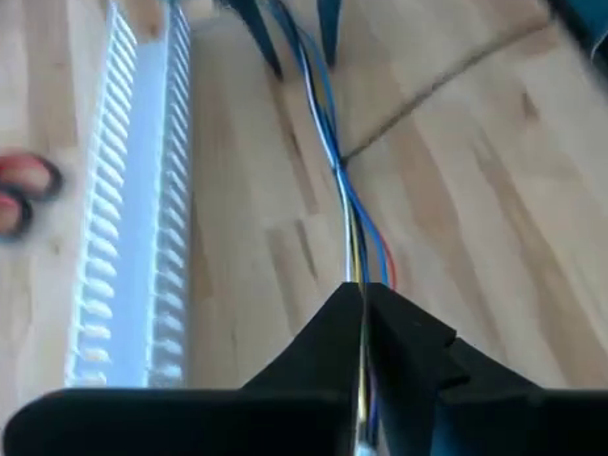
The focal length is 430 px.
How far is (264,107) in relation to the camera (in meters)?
0.345

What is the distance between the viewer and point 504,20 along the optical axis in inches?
13.47

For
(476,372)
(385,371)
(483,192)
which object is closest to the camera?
(476,372)

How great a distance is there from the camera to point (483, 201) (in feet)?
0.952

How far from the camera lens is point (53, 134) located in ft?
1.205

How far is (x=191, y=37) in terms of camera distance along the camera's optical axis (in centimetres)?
38.5

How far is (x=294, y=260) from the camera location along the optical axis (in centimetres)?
29.5

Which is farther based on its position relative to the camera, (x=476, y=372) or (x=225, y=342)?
(x=225, y=342)

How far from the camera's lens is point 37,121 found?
37.5 centimetres

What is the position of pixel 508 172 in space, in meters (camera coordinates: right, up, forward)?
(0.145, 0.039, 0.295)

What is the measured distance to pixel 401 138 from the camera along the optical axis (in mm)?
317

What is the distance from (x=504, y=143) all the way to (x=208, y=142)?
0.738 ft

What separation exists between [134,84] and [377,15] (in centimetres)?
21.5

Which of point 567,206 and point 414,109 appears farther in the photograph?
point 414,109

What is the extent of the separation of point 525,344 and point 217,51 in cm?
33.1

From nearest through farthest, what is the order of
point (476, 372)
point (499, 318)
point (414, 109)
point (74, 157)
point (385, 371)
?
1. point (476, 372)
2. point (385, 371)
3. point (499, 318)
4. point (414, 109)
5. point (74, 157)

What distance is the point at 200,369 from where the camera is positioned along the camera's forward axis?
10.92 inches

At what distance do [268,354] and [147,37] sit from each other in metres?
0.304

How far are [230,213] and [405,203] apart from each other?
0.126 meters

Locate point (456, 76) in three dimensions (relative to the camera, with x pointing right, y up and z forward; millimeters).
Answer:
(120, 119, 330)

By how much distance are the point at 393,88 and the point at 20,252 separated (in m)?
0.314

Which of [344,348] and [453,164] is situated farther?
[453,164]

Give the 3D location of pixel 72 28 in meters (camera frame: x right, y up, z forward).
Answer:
(-0.220, 0.191, 0.412)
